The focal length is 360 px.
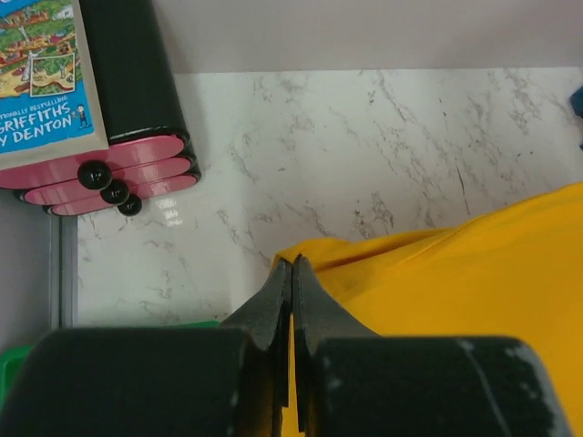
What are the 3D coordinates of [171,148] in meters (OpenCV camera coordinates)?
(-0.131, -0.074, 0.374)

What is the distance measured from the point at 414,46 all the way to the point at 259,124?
278 millimetres

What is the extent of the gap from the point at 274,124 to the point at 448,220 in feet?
1.03

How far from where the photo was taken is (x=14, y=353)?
15.27 inches

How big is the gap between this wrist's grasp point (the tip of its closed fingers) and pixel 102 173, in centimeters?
28.1

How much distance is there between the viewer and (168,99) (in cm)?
36.0

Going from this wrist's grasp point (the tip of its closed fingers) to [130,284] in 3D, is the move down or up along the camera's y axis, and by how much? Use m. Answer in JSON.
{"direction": "down", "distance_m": 0.068}

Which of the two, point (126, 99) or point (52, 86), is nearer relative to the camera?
point (52, 86)

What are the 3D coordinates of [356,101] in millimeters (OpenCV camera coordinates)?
(99, -196, 592)

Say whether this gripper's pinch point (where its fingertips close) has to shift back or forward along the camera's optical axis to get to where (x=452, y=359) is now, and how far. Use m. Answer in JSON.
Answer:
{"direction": "back", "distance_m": 0.117}

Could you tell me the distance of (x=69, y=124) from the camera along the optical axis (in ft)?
0.96

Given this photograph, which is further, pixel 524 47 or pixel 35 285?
pixel 524 47

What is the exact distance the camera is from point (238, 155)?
53.9 centimetres

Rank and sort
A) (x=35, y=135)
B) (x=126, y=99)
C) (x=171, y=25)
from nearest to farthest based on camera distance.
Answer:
1. (x=35, y=135)
2. (x=126, y=99)
3. (x=171, y=25)

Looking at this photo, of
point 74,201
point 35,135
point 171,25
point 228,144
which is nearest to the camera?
point 35,135

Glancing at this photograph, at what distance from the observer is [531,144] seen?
627 mm

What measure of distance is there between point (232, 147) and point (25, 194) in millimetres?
266

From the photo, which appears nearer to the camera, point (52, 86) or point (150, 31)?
point (52, 86)

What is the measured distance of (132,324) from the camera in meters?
0.46

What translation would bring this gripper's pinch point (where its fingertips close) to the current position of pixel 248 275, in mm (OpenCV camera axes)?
(-66, 59, 351)

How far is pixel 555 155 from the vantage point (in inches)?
24.78

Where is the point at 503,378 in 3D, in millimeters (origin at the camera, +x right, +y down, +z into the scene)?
(18, 14, 31)

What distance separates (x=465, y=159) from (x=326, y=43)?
0.30 metres

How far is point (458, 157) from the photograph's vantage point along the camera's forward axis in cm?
59.7

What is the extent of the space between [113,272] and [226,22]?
1.199ft

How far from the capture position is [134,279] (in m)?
0.48

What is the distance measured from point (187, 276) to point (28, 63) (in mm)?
292
